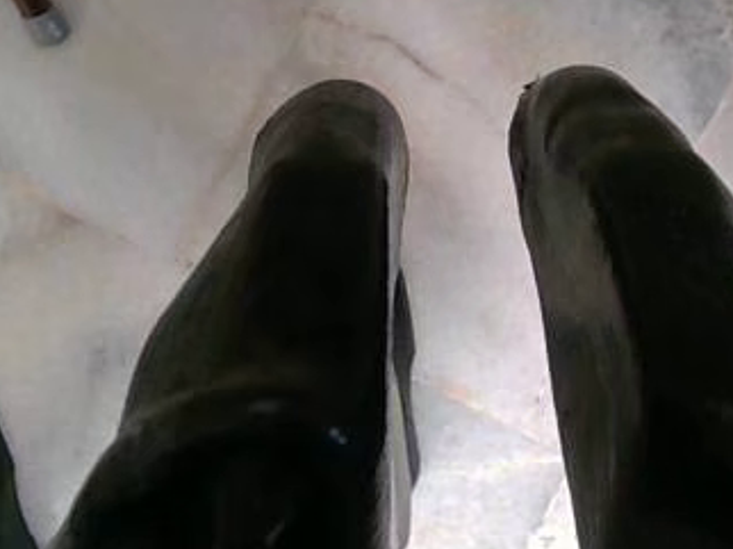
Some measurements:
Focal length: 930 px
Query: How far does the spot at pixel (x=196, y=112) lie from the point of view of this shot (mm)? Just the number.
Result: 654
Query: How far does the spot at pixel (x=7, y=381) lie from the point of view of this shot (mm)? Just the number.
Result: 688
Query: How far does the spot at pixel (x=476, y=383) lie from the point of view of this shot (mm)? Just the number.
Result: 669
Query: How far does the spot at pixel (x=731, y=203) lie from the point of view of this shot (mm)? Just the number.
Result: 102
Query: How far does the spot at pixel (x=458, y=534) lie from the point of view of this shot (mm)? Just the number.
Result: 685
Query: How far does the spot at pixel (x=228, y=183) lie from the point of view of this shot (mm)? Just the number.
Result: 659
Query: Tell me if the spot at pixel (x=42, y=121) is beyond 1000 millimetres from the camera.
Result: no
